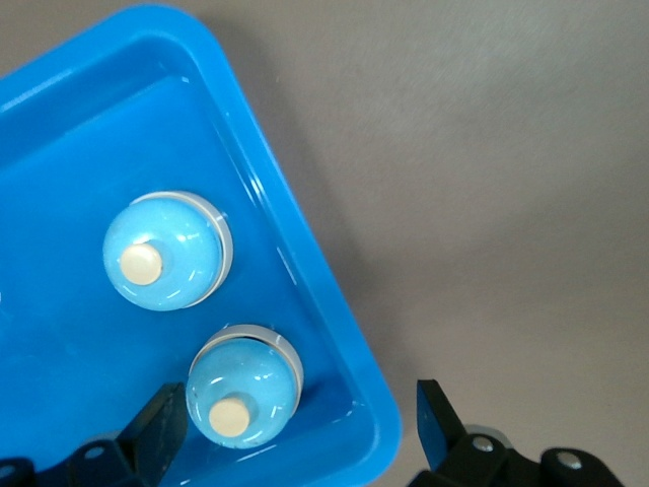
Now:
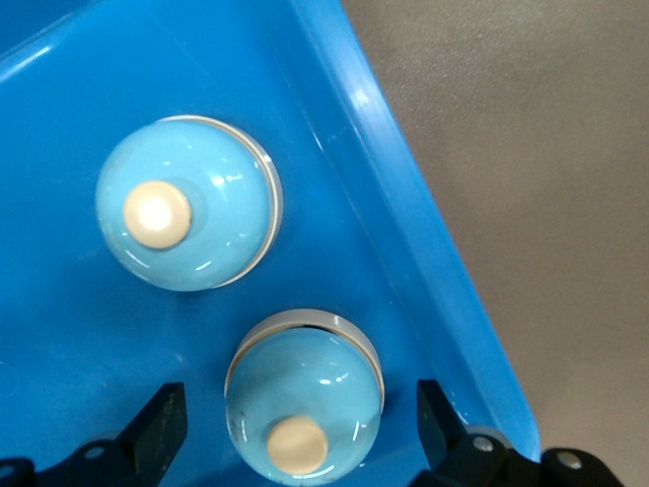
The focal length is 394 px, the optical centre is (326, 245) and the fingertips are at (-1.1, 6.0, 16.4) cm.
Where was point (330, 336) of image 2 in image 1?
[261, 344]
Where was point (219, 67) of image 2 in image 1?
[188, 155]
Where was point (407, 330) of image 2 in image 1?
[321, 342]
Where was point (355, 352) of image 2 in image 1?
[278, 356]
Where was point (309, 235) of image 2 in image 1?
[252, 270]
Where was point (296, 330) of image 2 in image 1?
[238, 339]
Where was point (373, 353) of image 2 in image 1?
[295, 358]
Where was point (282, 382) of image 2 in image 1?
[224, 375]
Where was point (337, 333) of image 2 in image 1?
[267, 343]
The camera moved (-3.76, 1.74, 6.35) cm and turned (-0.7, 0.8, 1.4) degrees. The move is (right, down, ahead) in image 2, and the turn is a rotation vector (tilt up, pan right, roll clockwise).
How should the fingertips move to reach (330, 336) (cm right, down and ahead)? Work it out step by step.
Match in image 1: (261, 344)
Lens distortion: small
With the camera's turn undone = (261, 344) rotated by (0.7, -0.8, -1.4) degrees = (258, 341)
Parallax in x = 258 - 330 = -72 px
Pixels from centre = 258 - 326 = -68 px
Depth = (focal length · move right - pixels from centre · move ahead) / parallax = (394 · (-3.76) - (-68) · 6.35) / (-72) = (-1481.44 - (-431.8)) / (-72) = -1049.64 / (-72) = 14.6 cm
Right of the camera = (x - centre x) · depth / focal length = (330 - 326) · 14.6 / 394 = 0.1 cm
Down from the camera = (y - centre y) · depth / focal length = (336 - 245) · 14.6 / 394 = 3.4 cm
Offset = (right, down, depth) - fingertips = (0.1, 3.4, 14.6) - (-1.1, 6.0, 16.4) = (1.2, -2.6, -1.8) cm
Between the fingers? no
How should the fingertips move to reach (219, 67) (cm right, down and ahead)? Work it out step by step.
Match in image 1: (188, 155)
Lens distortion: small
With the camera's turn undone = (188, 155) rotated by (0.7, -0.8, -1.4) degrees = (179, 153)
Parallax in y = 153 - 67 = 86 px
Pixels from centre = 153 - 245 = -92 px
Depth = (focal length · move down - pixels from centre · move ahead) / parallax = (394 · 1.74 - (-92) · 6.35) / 86 = (685.56 - (-584.2)) / 86 = 1269.76 / 86 = 14.8 cm
Right of the camera = (x - centre x) · depth / focal length = (219 - 326) · 14.8 / 394 = -4.0 cm
Down from the camera = (y - centre y) · depth / focal length = (67 - 245) · 14.8 / 394 = -6.7 cm
Offset = (right, down, depth) - fingertips = (-4.0, -6.7, 14.8) - (-1.1, 6.0, 16.4) = (-2.9, -12.7, -1.6) cm
Between the fingers? no
